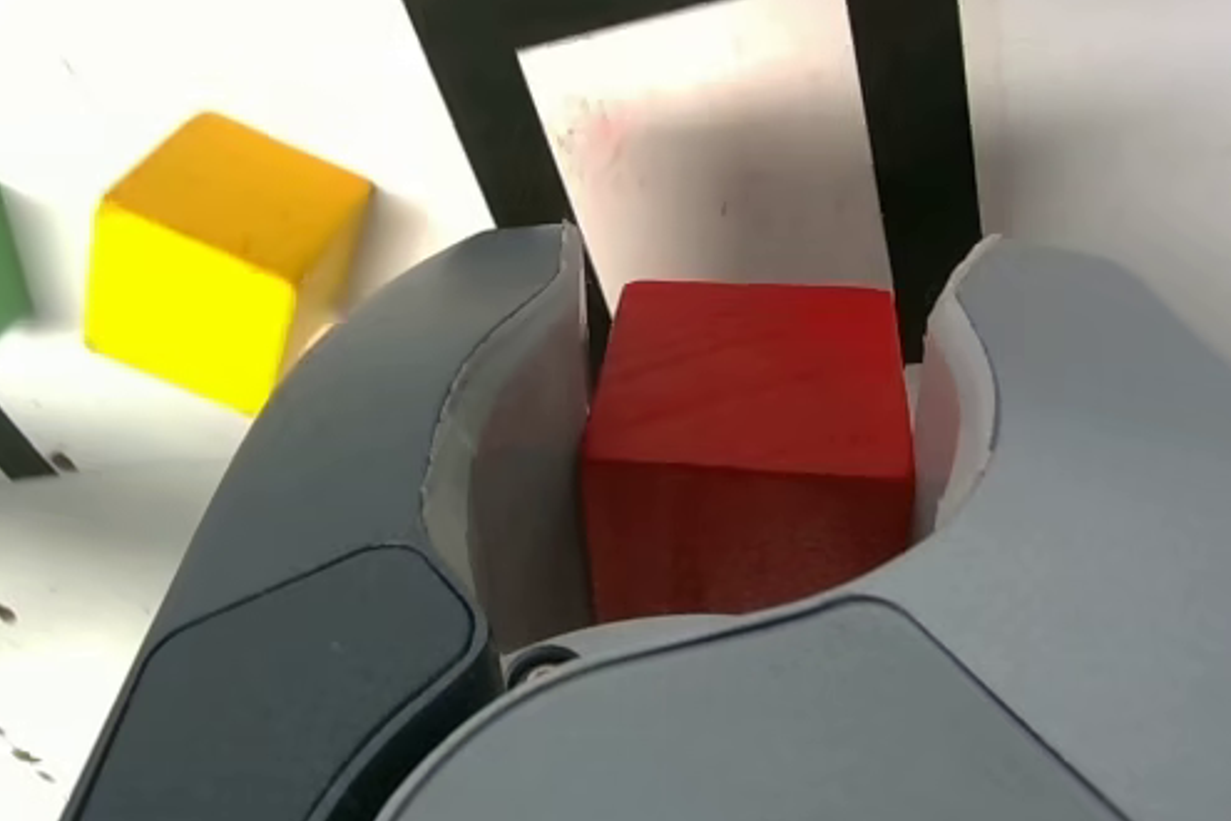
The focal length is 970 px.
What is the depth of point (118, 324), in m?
0.193
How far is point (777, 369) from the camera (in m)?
0.125
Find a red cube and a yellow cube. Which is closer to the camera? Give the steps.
Red cube: at (749, 441), depth ~ 11.4 cm
Yellow cube: at (225, 242), depth ~ 18.0 cm
Comparison: 11.4 < 18.0
Answer: red cube
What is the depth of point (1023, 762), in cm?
5.4
